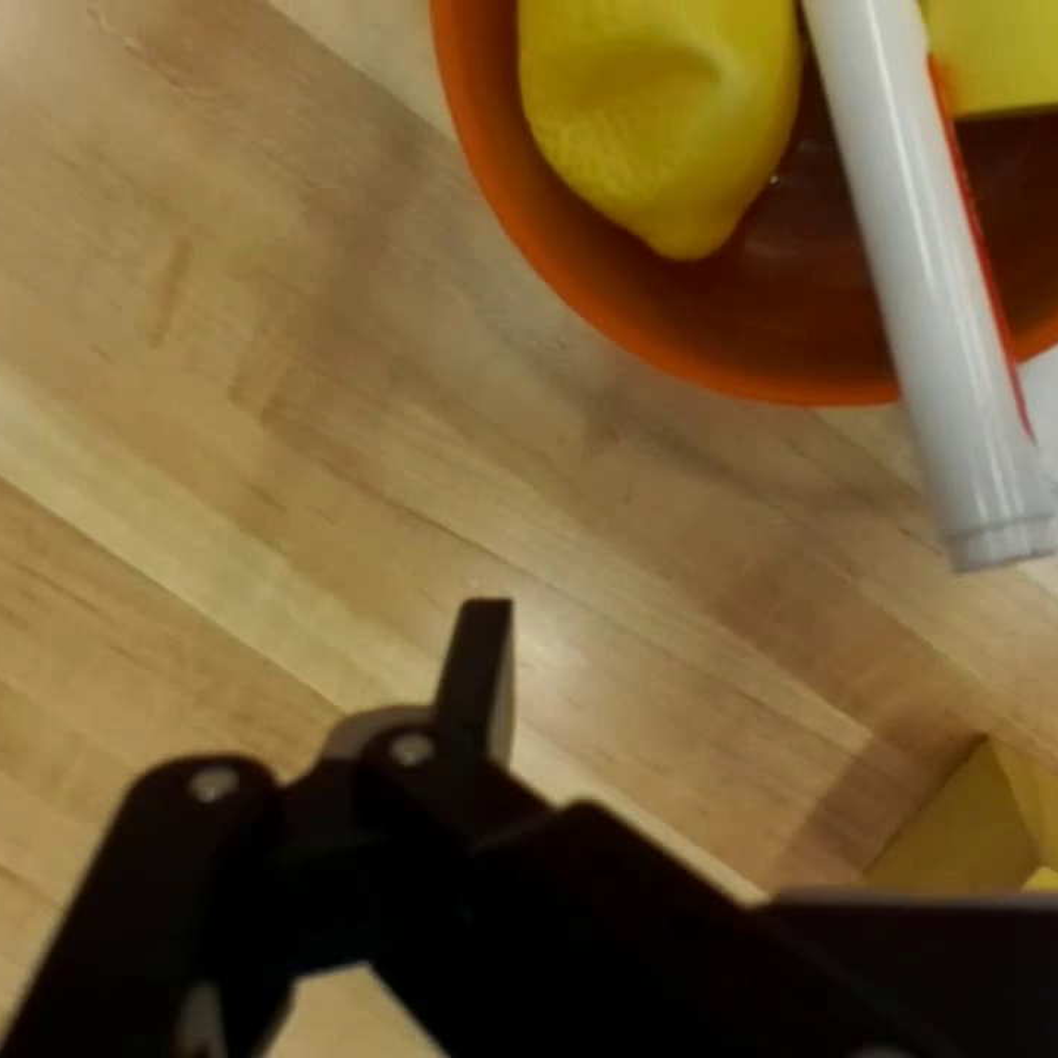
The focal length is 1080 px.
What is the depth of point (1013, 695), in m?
0.250
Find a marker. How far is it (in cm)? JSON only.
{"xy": [932, 279], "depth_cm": 15.4}
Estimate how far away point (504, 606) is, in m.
0.152
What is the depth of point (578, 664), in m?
0.261
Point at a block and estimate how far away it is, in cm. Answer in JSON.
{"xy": [1005, 829], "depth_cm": 22.8}
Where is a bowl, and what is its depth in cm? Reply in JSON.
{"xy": [770, 385], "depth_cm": 17.4}
